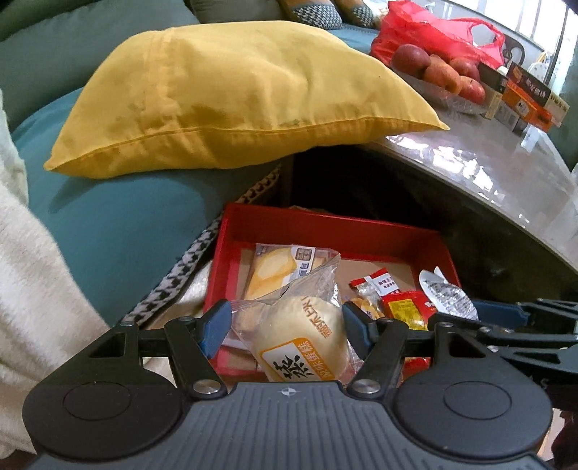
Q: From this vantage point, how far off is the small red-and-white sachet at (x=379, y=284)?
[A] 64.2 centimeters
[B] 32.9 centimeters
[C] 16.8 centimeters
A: B
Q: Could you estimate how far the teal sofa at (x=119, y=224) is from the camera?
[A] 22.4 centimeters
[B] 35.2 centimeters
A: A
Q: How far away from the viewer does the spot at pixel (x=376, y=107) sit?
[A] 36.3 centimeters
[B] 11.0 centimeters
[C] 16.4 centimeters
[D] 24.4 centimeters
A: D
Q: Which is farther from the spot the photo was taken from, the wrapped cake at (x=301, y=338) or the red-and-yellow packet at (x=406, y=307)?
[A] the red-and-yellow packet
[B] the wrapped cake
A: A
